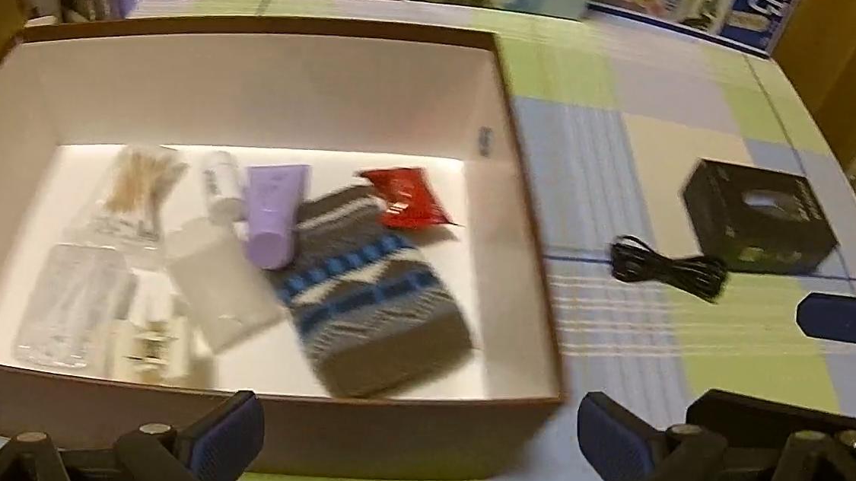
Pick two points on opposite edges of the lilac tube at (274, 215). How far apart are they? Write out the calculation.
Real span: about 3.0 cm
Edges: (245, 214), (295, 217)
Span in the image = sqrt((295 - 245)^2 + (217 - 214)^2) = 50 px
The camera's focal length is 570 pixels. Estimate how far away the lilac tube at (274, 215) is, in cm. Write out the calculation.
Distance from the camera = focal length * real span / span in the image = 570 * 3.0 / 50 = 34.2 cm
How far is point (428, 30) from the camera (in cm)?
33.8
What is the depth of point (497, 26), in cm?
55.7
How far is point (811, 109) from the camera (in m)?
0.83
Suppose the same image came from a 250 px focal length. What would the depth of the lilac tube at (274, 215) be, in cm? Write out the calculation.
Distance from the camera = focal length * real span / span in the image = 250 * 3.0 / 50 = 15.0 cm
